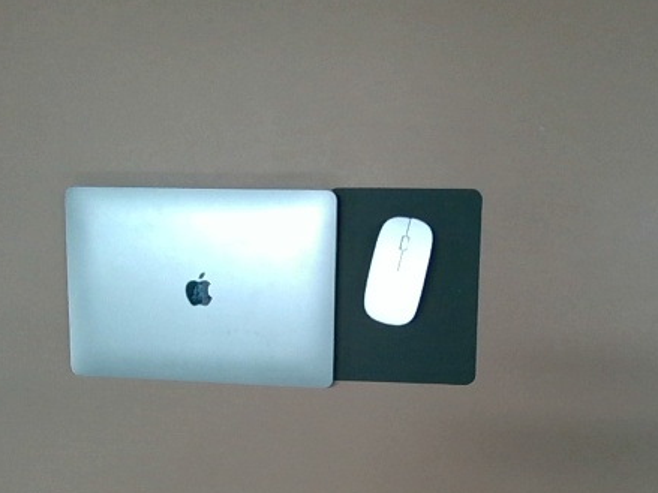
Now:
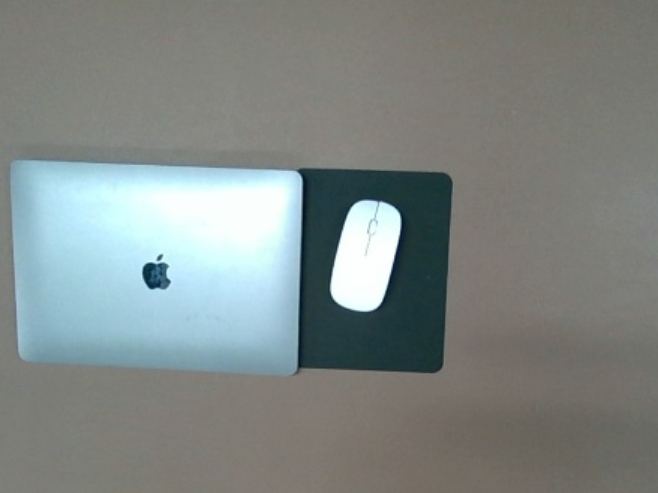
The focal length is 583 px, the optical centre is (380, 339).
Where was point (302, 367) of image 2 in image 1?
[337, 380]
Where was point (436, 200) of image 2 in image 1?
[466, 215]
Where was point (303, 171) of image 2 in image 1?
[337, 191]
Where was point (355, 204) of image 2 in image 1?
[388, 221]
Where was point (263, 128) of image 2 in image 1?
[298, 150]
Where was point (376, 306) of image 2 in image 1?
[409, 320]
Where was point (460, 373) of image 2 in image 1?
[493, 385]
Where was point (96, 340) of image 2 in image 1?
[142, 355]
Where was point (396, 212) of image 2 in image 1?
[427, 228]
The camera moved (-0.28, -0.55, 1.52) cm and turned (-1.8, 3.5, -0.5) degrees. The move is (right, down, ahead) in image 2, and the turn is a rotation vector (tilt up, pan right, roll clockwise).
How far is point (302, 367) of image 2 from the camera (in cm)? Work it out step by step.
Same point in image 1: (337, 380)
Lens distortion: small
Corrected for the turn = (337, 380) rotated by (1.8, -3.5, 0.5) degrees = (301, 361)
Disparity in y = 361 - 367 = -6 px, too small to triangulate
Depth by eye ≈ 62.4 cm
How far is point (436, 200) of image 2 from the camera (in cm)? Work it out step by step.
Same point in image 1: (466, 215)
Lens distortion: small
Corrected for the turn = (466, 215) rotated by (1.8, -3.5, 0.5) degrees = (432, 197)
Disparity in x = 432 - 436 = -4 px, too small to triangulate
Depth by eye ≈ 59.6 cm
